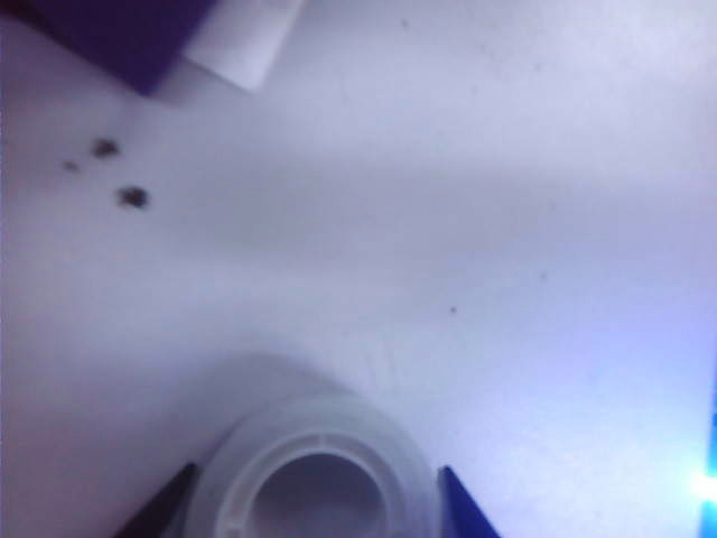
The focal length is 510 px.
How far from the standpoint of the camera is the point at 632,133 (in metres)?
0.130

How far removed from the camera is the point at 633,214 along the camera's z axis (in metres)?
0.129

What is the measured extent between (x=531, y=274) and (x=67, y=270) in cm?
10.3

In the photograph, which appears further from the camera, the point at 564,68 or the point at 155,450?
the point at 564,68

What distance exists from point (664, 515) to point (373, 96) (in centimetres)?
12.4

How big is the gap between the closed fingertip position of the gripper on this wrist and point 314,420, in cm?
1.4

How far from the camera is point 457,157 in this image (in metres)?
0.122

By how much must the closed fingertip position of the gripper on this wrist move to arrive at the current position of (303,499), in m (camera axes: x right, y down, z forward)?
(-0.004, 0.009, 0.011)

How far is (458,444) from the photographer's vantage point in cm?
11.8

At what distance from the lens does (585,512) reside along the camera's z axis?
0.122 m

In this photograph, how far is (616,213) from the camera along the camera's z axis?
0.128 meters

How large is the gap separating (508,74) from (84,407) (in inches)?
4.80

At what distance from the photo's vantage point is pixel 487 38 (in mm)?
125

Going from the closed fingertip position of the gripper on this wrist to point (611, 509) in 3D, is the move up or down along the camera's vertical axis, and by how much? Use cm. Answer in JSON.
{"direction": "down", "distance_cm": 2.0}

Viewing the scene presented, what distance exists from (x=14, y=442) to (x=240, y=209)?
0.215 feet

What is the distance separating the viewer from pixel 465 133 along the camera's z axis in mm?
123

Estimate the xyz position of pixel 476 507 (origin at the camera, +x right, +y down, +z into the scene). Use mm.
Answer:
(18, 38, 83)

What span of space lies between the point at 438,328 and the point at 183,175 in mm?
67

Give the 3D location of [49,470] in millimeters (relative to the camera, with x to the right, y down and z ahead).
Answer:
(-65, 41, 104)

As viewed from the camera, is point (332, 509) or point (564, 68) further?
point (564, 68)

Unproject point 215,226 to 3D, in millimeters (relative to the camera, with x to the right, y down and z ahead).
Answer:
(-33, -10, 112)

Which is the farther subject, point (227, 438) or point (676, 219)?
point (676, 219)

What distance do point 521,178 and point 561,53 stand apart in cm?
3.4

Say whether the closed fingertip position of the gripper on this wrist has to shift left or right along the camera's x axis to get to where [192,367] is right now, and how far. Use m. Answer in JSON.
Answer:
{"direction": "left", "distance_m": 0.028}

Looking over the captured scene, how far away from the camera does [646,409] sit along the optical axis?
126 millimetres
